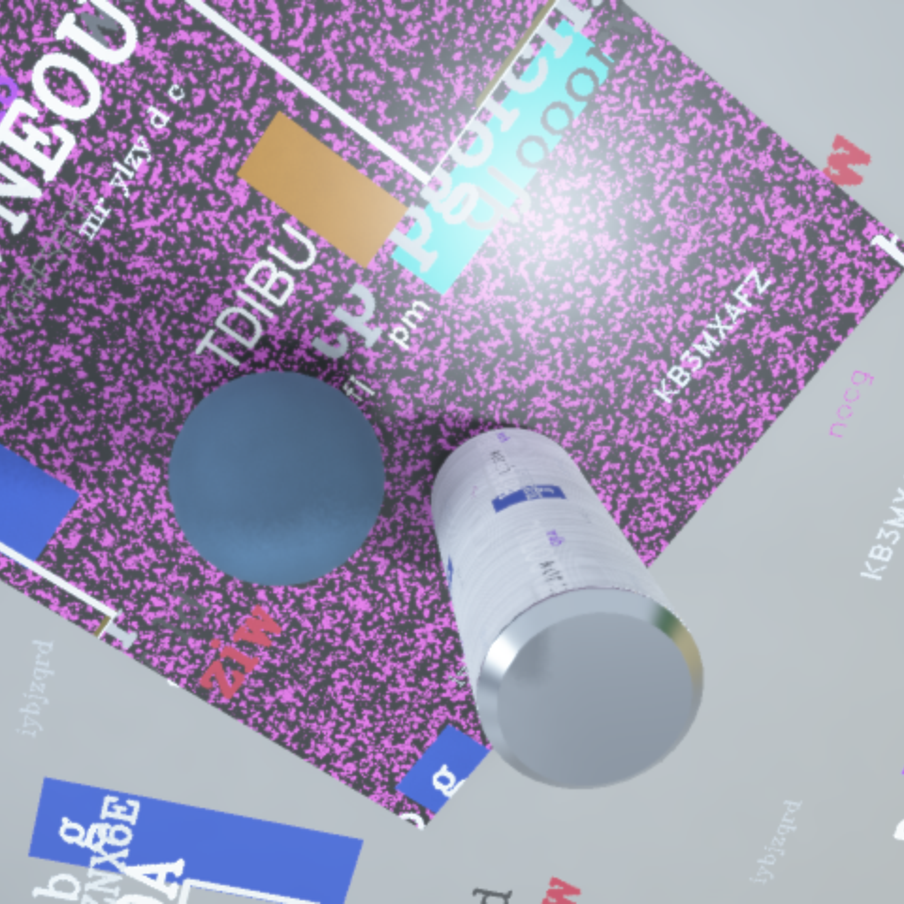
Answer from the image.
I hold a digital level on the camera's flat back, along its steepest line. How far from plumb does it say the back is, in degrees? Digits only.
71
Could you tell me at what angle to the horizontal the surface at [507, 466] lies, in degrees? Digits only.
90
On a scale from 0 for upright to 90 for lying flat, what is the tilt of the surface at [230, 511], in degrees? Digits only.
68
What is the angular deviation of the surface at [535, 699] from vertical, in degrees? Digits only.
90
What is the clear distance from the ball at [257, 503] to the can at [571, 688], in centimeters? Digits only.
2.0
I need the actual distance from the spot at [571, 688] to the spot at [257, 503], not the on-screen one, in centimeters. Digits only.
10.3
